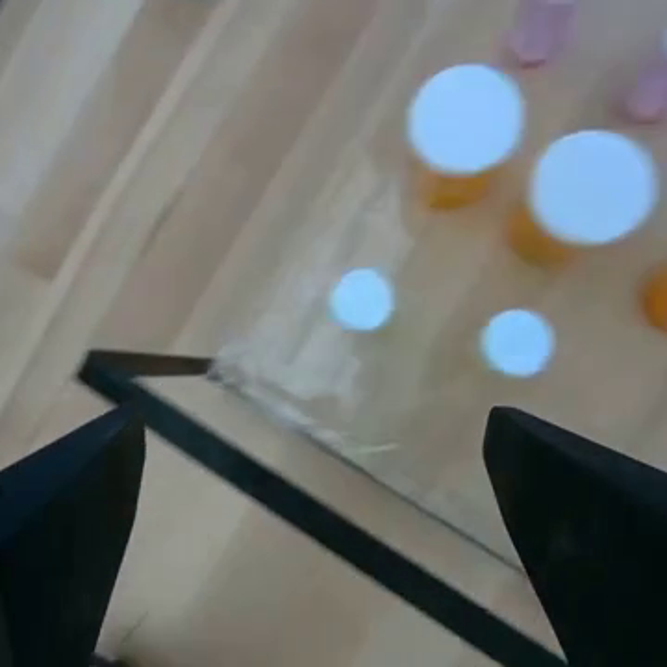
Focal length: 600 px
the small pink bottle at pixel (538, 37) lateral displacement from the jaws = 12.6 cm to the right
tool tip to the small pink bottle at pixel (538, 37) along axis = 22.6 cm
the small pink bottle at pixel (538, 37) vertical alignment error from the tool axis, hand camera = 9.5 cm up
